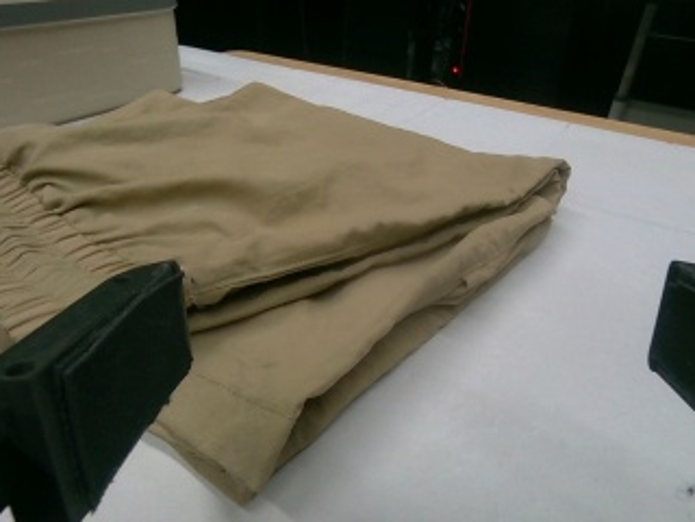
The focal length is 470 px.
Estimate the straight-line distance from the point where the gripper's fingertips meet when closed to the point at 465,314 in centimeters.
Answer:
10.0

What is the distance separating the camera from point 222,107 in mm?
350

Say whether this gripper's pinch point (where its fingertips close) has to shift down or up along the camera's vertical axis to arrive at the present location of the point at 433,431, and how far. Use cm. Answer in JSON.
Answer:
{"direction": "down", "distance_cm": 5.1}

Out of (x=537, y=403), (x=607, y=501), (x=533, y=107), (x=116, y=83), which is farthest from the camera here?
(x=533, y=107)

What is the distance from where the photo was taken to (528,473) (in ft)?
0.471

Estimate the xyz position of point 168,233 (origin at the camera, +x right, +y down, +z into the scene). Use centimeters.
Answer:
(-8.4, -1.3, 23.0)

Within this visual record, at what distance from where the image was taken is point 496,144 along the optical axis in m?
0.365

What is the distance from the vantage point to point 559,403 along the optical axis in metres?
0.165

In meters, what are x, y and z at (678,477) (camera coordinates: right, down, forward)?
(0.104, 0.068, 0.141)

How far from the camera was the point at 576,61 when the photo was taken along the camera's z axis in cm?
145.6

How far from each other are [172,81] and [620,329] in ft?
1.430

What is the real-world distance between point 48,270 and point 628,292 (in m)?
0.261

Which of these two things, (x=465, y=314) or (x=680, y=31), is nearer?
(x=465, y=314)

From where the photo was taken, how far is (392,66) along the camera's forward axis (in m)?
1.525

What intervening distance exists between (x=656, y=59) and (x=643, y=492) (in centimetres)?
167.6

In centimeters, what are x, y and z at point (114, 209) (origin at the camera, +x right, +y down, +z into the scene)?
(-11.7, -2.6, 24.6)

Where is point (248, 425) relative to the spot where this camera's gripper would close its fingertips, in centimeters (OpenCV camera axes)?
(-4.6, 4.3, 3.3)

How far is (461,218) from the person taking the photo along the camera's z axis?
8.80 inches

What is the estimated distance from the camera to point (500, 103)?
0.486 meters

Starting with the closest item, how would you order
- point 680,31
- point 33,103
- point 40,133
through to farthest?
1. point 40,133
2. point 33,103
3. point 680,31

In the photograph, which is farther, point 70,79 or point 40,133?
point 70,79

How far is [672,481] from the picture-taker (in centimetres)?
14.0

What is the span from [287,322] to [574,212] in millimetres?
193

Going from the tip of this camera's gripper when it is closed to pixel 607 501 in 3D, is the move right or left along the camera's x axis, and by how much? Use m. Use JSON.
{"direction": "right", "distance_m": 0.061}

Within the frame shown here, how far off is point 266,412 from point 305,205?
4.76 inches

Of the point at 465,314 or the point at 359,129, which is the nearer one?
the point at 465,314
